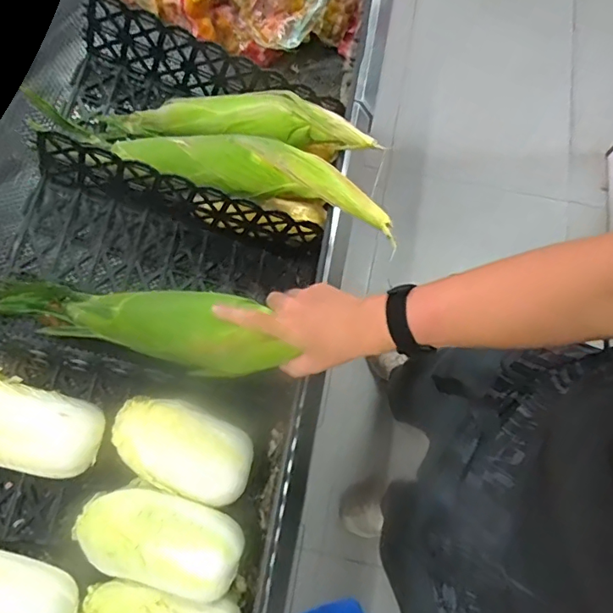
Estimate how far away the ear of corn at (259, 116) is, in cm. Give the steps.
Endpoints: (101, 118), (373, 138)
Real span ≈ 36.8 cm
Apparent span = √((373 − 101)² + (138 − 118)²) = 273 px
Focal length ≈ 510 px
Distance = focal length × real span / apparent span = 510 × 36.8 / 273 = 68.7 cm
